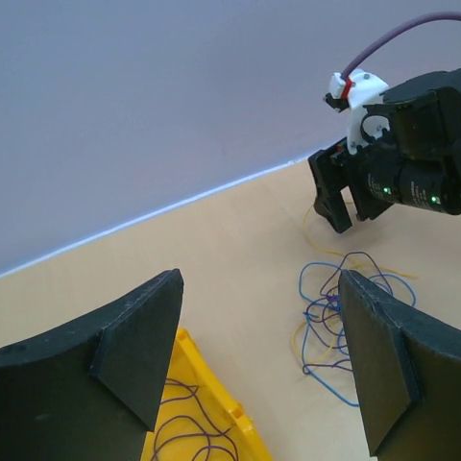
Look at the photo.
Question: Please estimate the fingertips' distance from the yellow plastic bin located at [179, 439].
Answer: Approximately 28.5 centimetres.

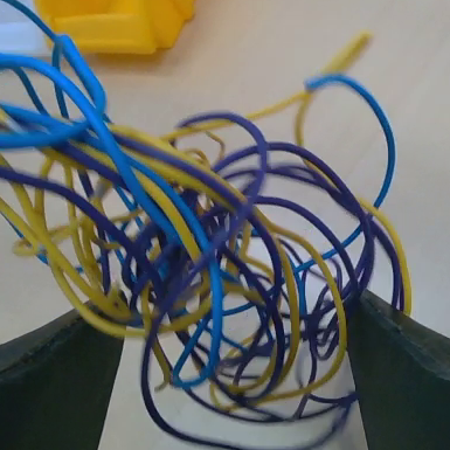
Question: Please estimate the fingertips' distance from the yellow bin located at [122, 4].
Answer: Approximately 37.8 centimetres.

